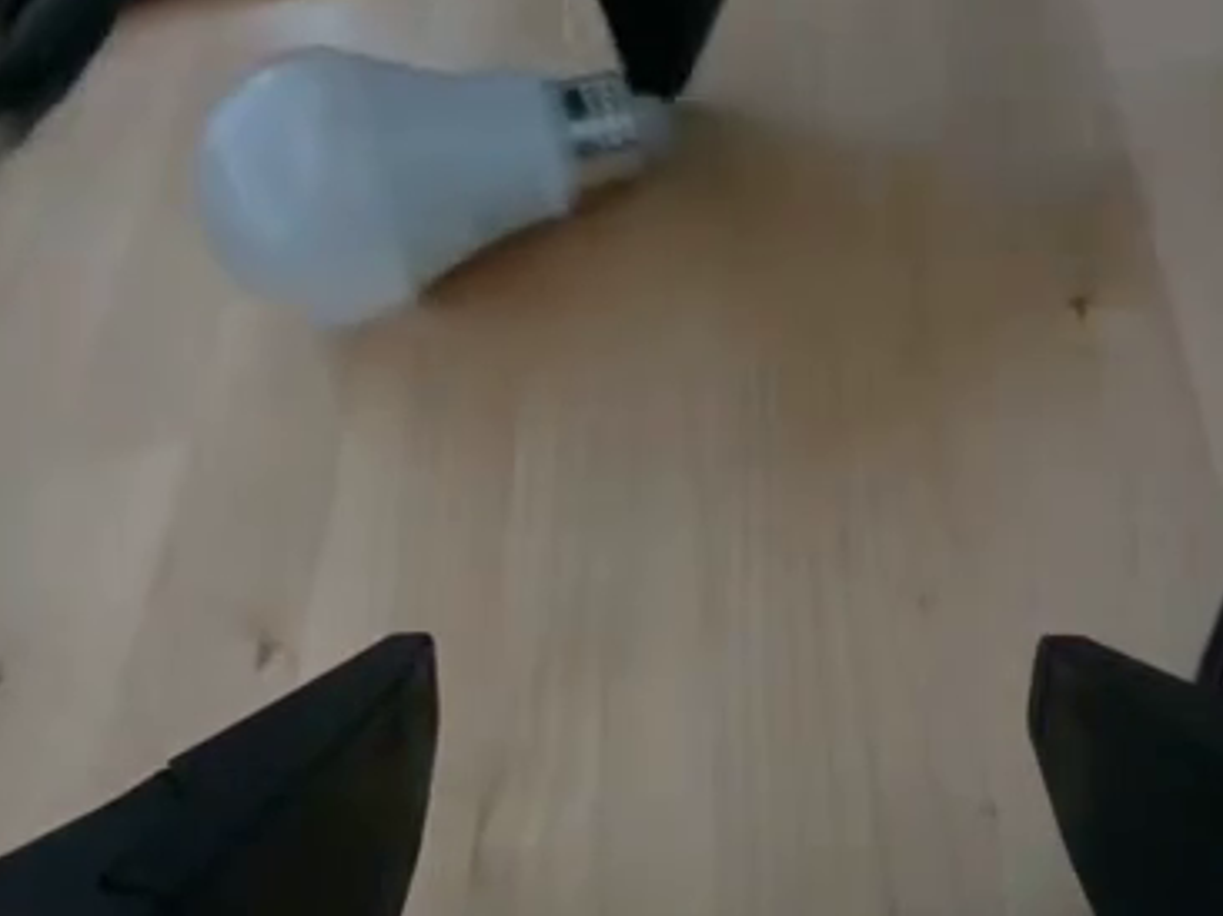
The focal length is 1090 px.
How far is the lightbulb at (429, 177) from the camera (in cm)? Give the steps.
True size ≈ 5.0 cm
Edge pixels: (419, 294), (440, 71)
Size in pixels = √((440 − 419)² + (294 − 71)²) = 224 px
Distance = focal length × true size / size in pixels = 1090 × 5.0 / 224 = 24.3 cm
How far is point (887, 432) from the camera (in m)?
0.213
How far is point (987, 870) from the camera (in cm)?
17.3
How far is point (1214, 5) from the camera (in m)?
0.232
